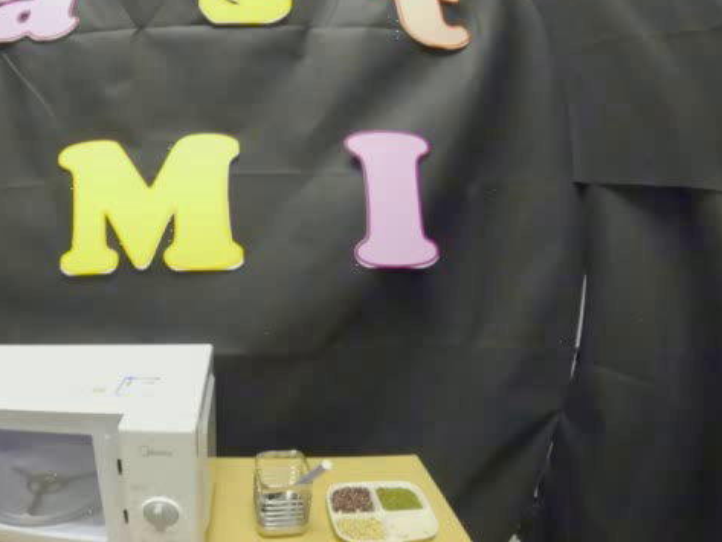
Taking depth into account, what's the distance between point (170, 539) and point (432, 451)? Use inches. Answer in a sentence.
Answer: From point (170, 539) to point (432, 451) it is 27.2 in.
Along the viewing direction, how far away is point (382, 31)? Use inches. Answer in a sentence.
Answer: The depth of point (382, 31) is 38.0 in.
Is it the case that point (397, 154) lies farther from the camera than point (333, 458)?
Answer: Yep
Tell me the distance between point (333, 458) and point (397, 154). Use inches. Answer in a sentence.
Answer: Taking depth into account, point (333, 458) and point (397, 154) are 26.2 in apart.
